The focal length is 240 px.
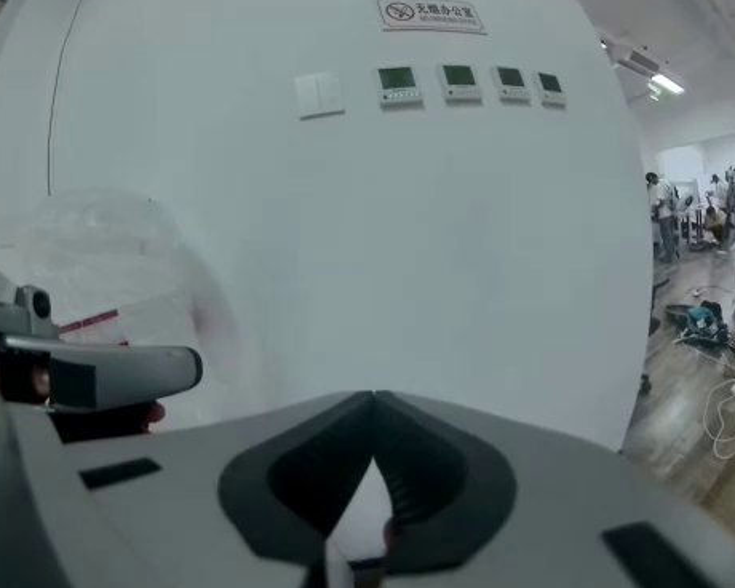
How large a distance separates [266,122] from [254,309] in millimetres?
360

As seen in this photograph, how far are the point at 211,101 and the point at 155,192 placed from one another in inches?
8.66

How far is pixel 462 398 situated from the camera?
51.6 centimetres

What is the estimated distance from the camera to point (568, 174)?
432mm

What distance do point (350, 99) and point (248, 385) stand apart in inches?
24.11

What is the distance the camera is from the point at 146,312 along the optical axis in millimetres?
258

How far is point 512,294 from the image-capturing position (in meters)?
0.476

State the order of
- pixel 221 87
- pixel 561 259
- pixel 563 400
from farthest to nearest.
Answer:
pixel 563 400 → pixel 561 259 → pixel 221 87

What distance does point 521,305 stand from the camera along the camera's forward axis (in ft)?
1.584

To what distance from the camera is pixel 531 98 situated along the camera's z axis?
0.390 meters

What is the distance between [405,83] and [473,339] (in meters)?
0.546

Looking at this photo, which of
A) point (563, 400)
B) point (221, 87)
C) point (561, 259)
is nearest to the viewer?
point (221, 87)

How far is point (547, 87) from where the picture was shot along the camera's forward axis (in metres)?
0.382

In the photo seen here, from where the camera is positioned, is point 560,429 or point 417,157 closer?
point 417,157

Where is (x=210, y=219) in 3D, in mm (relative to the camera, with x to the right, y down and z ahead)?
(-302, -138, 400)

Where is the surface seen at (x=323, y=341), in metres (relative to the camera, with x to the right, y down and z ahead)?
(-0.085, 0.092, 0.461)

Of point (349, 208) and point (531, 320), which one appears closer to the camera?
point (349, 208)

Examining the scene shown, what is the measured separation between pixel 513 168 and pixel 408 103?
25.8cm

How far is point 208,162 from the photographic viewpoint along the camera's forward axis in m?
0.378

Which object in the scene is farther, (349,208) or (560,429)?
(560,429)

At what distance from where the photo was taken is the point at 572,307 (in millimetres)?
497

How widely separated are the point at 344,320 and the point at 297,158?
31.5 centimetres

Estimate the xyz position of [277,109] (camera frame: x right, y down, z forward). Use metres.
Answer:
(-0.174, -0.348, 0.368)
